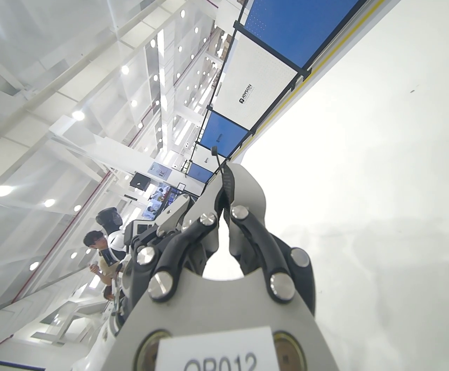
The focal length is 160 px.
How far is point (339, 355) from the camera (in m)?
0.130
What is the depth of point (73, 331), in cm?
384.9
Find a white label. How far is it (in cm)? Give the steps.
Location: (239, 349)
Edge pixels: (158, 348), (274, 348)
Size in the image = 274 - 158 = 116 px
Physical size ~ 3.5 cm
Distance from the camera = focal length * physical size / size in the image = 160 * 3.5 / 116 = 4.8 cm
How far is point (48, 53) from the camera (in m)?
3.267
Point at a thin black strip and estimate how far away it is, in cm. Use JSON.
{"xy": [237, 26], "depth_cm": 190.9}
